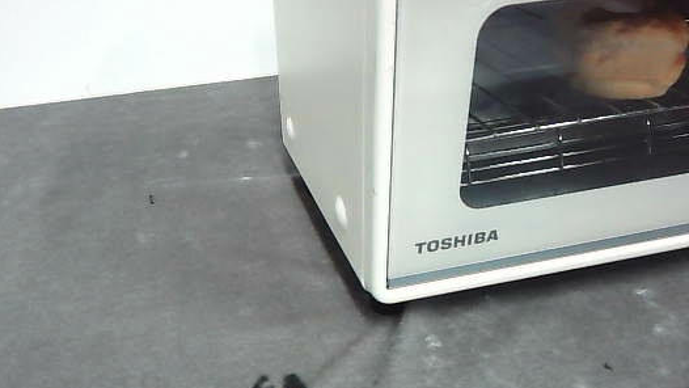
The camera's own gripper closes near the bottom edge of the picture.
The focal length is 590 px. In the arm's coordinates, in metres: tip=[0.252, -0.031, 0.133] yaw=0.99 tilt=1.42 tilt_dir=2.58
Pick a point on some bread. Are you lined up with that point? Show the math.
Bread: pixel (646, 67)
Spot straight below the gripper: below the image
Gap right in the image ≈ 0.169 m
Gap up in the image ≈ 0.176 m
Image right, in the arm's axes = (cos(yaw), sin(yaw)) = (cos(0.99), sin(0.99)) = (0.549, 0.836)
Image up, in the arm's axes = (-sin(yaw), cos(yaw)) = (-0.836, 0.549)
Move = gap right × image right + gap up × image up = 0.169 × (0.549, 0.836) + 0.176 × (-0.836, 0.549) = (-0.054, 0.238) m
New position = tip + move = (0.252, -0.031) + (-0.054, 0.238) = (0.198, 0.207) m
Distance to move = √((-0.054)² + 0.238²) = 0.244 m
Lined up (within 0.02 m)? 0.244 ≥ 0.02, so no
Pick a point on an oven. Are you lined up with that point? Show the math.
Oven: pixel (457, 46)
Spot straight below the gripper: below the image
Gap right in the image ≈ 0.073 m
Gap up in the image ≈ 0.135 m
Image right, in the arm's axes = (cos(yaw), sin(yaw)) = (cos(0.99), sin(0.99)) = (0.549, 0.836)
Image up, in the arm's axes = (-sin(yaw), cos(yaw)) = (-0.836, 0.549)
Move = gap right × image right + gap up × image up = 0.073 × (0.549, 0.836) + 0.135 × (-0.836, 0.549) = (-0.073, 0.135) m
New position = tip + move = (0.252, -0.031) + (-0.073, 0.135) = (0.179, 0.104) m
Distance to move = √((-0.073)² + 0.135²) = 0.153 m
Lined up (within 0.02 m)? 0.153 ≥ 0.02, so no
